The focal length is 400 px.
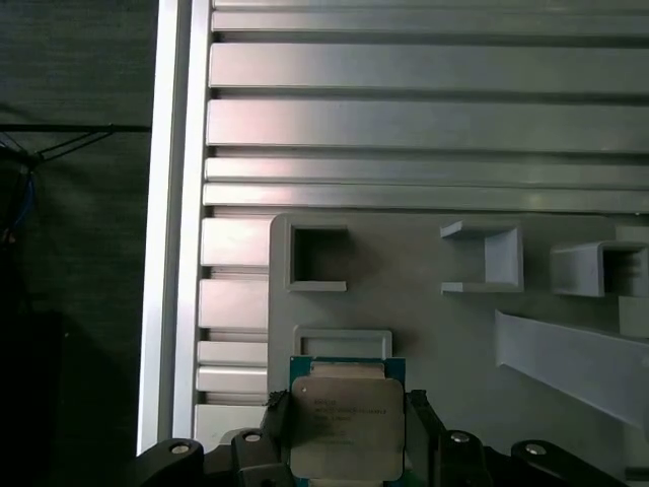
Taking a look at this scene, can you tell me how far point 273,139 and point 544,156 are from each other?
17.8 centimetres

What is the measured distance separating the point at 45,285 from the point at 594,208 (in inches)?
50.38

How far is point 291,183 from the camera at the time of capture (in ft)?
0.867

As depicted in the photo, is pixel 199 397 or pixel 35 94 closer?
pixel 199 397

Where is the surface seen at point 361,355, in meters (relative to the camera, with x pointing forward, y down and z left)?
(0.239, 0.064, -0.023)

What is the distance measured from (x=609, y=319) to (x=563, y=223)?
0.065m

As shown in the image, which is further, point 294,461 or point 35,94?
point 35,94

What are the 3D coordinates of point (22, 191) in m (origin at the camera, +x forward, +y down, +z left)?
(1.079, -0.153, 0.813)

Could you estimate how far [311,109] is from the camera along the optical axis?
0.874ft

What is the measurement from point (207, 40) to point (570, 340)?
278mm

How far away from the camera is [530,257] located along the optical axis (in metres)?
0.251

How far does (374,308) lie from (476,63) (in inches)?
6.92

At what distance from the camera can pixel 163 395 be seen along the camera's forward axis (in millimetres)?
257

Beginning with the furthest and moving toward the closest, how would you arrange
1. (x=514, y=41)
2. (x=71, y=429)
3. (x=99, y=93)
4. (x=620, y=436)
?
(x=99, y=93)
(x=71, y=429)
(x=514, y=41)
(x=620, y=436)

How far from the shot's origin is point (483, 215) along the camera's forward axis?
0.839 ft

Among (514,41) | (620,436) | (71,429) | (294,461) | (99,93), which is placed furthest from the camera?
(99,93)

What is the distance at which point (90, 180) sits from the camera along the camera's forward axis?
3.717 ft

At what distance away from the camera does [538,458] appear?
10.4 cm

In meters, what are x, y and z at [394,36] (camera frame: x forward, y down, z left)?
(0.269, -0.142, -0.049)

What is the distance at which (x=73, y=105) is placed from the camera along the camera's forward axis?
115.8cm

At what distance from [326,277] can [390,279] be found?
0.040 m

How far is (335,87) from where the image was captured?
0.266 m

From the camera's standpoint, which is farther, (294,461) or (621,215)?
(621,215)
